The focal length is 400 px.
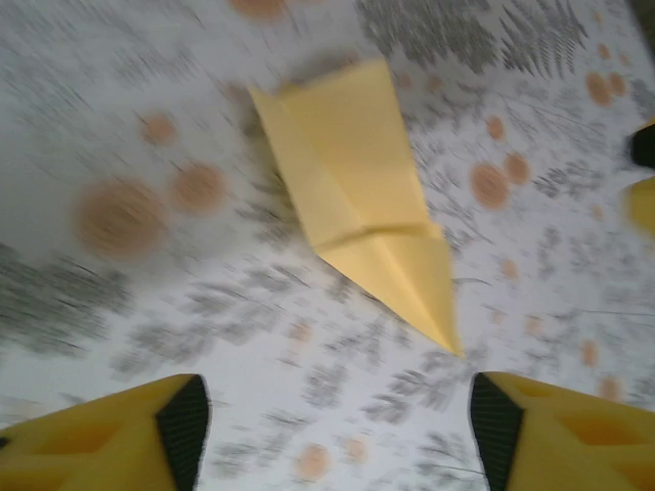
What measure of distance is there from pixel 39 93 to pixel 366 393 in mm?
236

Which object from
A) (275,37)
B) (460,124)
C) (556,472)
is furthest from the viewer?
(460,124)

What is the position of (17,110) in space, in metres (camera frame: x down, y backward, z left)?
(-0.065, -0.189, 0.150)

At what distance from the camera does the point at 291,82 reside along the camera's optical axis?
0.840ft

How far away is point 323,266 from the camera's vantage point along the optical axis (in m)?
0.24

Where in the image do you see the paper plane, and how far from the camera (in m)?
[358, 205], 0.254 m

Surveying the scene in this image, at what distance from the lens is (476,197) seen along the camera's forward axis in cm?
30.7

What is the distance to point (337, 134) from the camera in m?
0.24

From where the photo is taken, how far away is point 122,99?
21.0cm

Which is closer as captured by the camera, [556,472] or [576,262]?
[556,472]

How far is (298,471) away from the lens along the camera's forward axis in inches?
8.33

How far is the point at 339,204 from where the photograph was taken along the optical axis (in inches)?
9.86

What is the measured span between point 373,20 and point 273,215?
0.578 ft

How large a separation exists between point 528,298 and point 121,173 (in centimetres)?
29.4

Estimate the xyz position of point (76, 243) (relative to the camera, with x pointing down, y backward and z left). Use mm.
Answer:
(-1, -188, 121)

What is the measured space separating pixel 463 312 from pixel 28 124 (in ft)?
0.90

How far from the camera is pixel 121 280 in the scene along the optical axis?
194mm

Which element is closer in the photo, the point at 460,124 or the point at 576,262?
the point at 460,124
